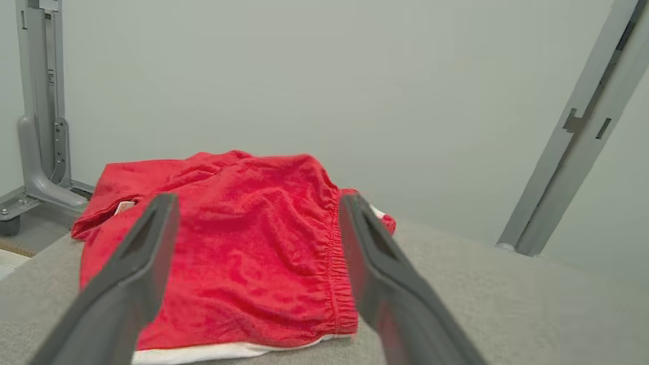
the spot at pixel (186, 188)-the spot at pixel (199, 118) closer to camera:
The spot at pixel (186, 188).
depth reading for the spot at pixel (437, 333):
7cm.
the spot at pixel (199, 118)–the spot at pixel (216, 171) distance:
46cm.
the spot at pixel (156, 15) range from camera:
73cm.
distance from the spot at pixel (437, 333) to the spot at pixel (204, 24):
77cm.
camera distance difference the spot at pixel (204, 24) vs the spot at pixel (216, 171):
35cm.
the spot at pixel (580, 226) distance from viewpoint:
77cm.
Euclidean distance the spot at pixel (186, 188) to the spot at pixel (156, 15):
57cm.
